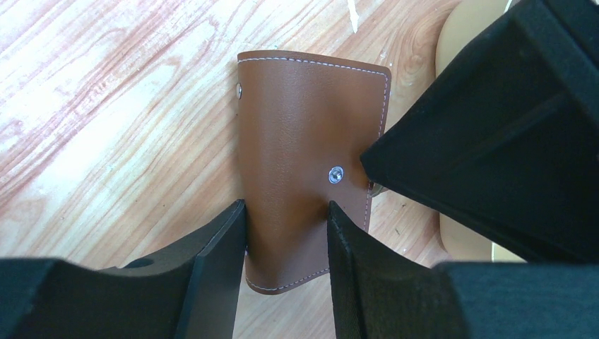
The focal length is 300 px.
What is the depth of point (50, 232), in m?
0.121
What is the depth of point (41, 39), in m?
0.109
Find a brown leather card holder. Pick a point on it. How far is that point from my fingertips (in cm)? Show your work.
Where the fingertips would meet: pixel (284, 207), depth ≈ 14.9 cm
Brown leather card holder: pixel (315, 97), depth ≈ 12.8 cm
Ahead = object depth − fingertip depth = 12.8 − 14.9 = -2.1 cm
Right of the fingertips ≈ 1.4 cm
Down from the fingertips ≈ -4.9 cm
Distance = √(ahead² + right² + down²) = √((-2.1)² + 1.4² + (-4.9)²) = 5.5 cm
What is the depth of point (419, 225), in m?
0.214
